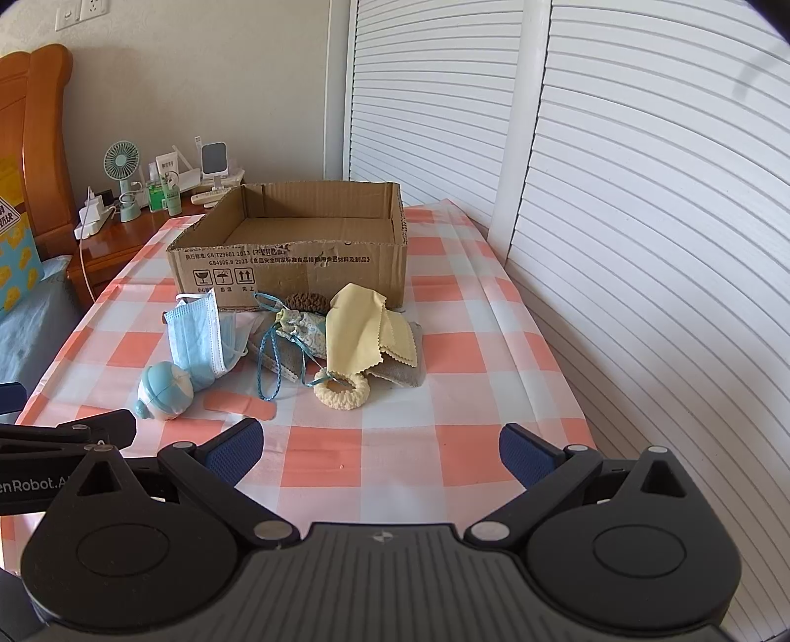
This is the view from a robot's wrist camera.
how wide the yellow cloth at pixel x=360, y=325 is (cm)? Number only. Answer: 7.9
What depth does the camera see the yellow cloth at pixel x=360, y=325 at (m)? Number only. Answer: 0.327
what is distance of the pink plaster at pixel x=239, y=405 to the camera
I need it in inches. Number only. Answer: 11.2
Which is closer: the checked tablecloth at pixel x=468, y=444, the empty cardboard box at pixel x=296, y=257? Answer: checked tablecloth
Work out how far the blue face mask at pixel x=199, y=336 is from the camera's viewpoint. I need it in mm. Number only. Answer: 301
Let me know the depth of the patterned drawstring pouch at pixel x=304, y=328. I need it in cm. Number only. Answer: 31.4
